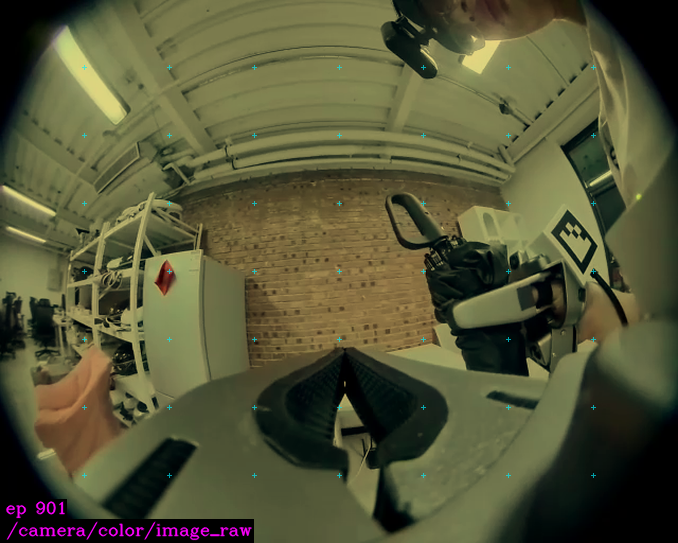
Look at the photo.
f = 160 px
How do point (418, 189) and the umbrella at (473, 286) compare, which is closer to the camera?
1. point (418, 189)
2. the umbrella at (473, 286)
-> 2. the umbrella at (473, 286)
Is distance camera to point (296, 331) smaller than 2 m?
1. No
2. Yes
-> 2. Yes
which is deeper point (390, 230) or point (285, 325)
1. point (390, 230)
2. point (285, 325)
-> 1. point (390, 230)
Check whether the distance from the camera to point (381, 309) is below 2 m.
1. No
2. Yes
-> 2. Yes
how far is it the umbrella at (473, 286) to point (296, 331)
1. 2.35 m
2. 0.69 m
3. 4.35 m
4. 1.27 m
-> 4. 1.27 m
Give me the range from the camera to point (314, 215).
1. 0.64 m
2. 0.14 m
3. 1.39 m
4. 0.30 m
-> 3. 1.39 m
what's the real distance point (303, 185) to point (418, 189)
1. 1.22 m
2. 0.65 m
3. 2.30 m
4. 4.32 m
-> 1. 1.22 m
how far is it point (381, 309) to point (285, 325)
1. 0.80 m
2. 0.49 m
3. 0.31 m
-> 1. 0.80 m
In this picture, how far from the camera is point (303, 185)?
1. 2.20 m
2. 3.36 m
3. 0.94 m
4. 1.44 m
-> 4. 1.44 m
